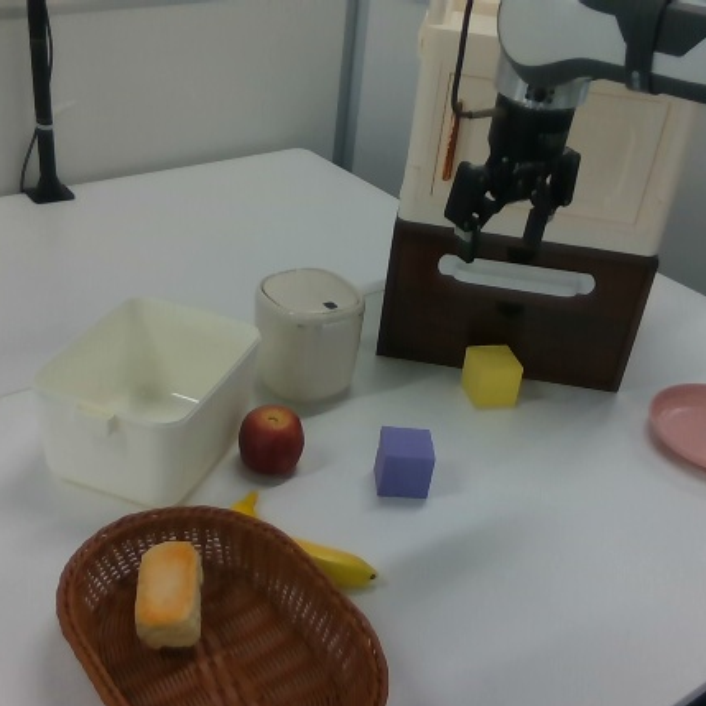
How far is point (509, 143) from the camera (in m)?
0.943
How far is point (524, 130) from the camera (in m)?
0.929
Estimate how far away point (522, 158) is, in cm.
94.4
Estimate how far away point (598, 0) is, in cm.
71.9
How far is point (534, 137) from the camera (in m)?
0.930
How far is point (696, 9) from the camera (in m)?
0.676
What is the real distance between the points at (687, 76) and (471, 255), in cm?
34.9
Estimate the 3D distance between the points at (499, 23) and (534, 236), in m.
0.309
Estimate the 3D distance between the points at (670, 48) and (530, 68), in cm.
12.1
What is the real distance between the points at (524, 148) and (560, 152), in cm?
4.0
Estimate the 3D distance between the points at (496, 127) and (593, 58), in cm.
22.0
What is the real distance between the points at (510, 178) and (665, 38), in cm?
29.4
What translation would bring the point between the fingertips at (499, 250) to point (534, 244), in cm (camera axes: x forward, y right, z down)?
1.6, 3.9, -0.9
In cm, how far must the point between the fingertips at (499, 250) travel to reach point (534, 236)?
4.4
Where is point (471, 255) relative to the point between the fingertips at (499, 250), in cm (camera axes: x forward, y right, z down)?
-3.5, -3.4, 1.0
